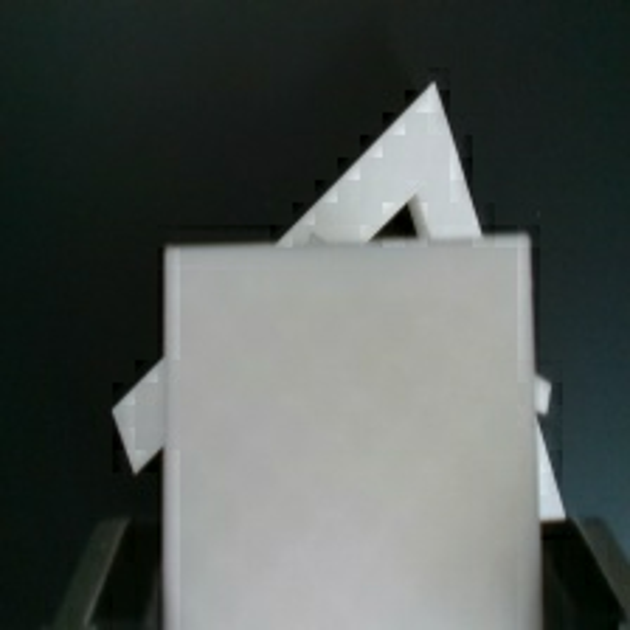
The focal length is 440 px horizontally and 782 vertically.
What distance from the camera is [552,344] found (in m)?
0.23

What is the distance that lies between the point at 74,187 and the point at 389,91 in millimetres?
164

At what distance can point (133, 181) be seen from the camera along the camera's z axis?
0.753 ft

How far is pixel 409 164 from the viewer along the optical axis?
196 mm

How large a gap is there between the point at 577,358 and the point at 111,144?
0.25m

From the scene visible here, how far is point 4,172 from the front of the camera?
0.756 feet

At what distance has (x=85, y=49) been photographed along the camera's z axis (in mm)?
226

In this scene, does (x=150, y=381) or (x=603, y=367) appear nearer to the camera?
(x=150, y=381)

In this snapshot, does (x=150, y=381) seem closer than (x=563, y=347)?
Yes

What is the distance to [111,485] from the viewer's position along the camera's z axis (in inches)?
9.42

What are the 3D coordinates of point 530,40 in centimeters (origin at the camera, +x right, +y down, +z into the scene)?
(10.5, -7.5, 22.2)

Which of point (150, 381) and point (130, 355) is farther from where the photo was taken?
point (130, 355)

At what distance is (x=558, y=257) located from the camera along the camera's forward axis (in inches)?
8.96

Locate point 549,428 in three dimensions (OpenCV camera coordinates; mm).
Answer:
(120, 35, 233)

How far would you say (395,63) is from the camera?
0.22 metres

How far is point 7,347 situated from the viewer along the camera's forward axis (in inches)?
9.29

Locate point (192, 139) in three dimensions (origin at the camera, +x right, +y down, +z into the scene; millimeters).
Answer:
(-65, -49, 228)

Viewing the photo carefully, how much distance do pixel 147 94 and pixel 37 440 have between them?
120mm

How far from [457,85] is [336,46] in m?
0.06

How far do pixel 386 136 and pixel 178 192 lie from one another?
0.11 meters

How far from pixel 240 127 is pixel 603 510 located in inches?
8.69
